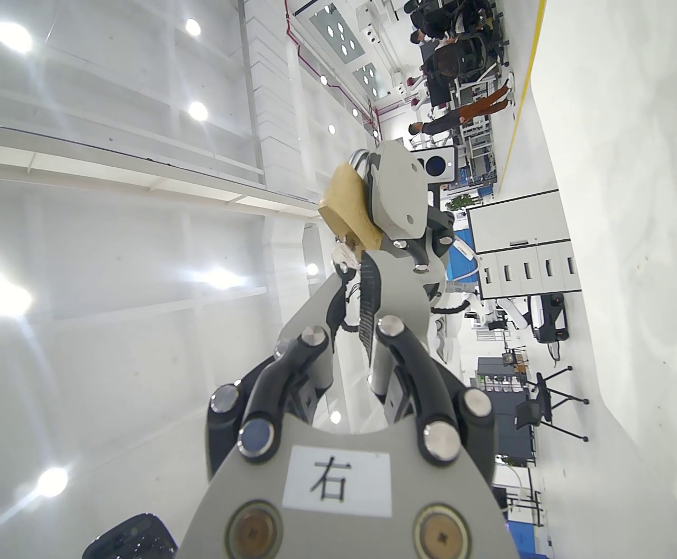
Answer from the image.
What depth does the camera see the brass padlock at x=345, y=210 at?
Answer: 0.13 meters.
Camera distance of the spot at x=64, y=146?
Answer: 2.40 meters.
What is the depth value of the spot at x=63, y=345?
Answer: 2.56 meters.
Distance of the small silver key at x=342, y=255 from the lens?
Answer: 0.14 meters.
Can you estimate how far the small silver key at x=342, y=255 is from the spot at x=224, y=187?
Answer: 3.72 meters.
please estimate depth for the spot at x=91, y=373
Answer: 2.70 meters.
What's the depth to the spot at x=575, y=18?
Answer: 0.23 meters.
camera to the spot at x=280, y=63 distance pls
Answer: 3.89 meters.
